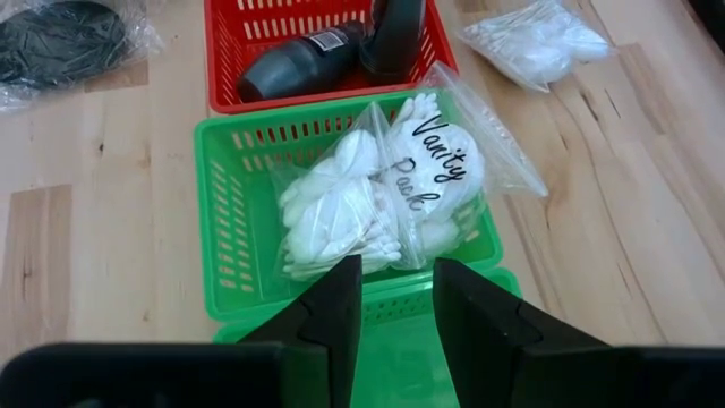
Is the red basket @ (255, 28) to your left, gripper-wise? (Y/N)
Y.
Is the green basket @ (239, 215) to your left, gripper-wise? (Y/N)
Y.
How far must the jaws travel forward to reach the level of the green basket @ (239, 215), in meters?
0.121 meters.
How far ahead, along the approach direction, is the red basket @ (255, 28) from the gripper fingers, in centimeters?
22.0 centimeters.
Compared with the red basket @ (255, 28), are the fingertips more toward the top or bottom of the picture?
Bottom.
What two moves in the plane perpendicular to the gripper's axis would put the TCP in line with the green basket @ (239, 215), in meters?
Left 0.089 meters / down 0.032 meters.
